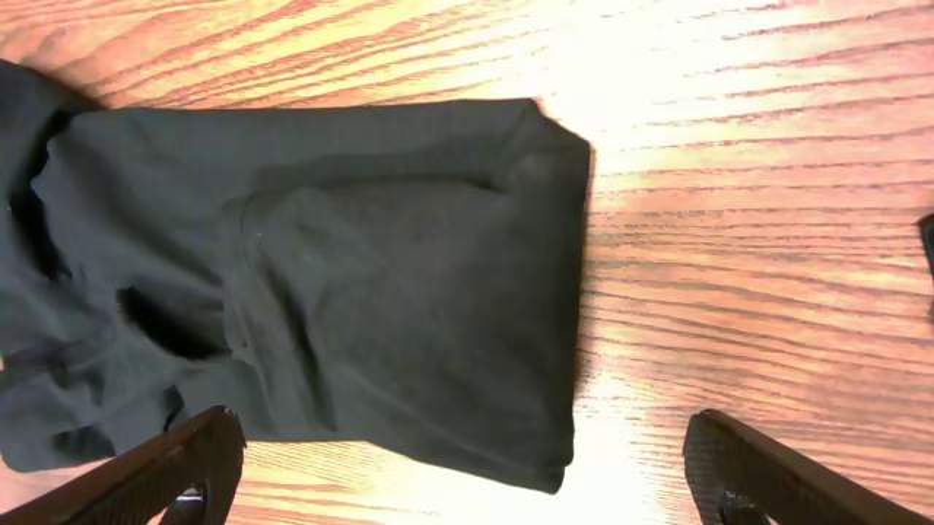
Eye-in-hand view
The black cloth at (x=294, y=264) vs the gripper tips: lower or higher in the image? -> higher
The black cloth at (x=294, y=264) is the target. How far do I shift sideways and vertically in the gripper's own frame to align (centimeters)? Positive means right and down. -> [-9.2, 3.6]
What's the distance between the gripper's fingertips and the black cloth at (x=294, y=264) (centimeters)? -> 18.6
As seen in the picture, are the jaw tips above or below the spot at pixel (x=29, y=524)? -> above
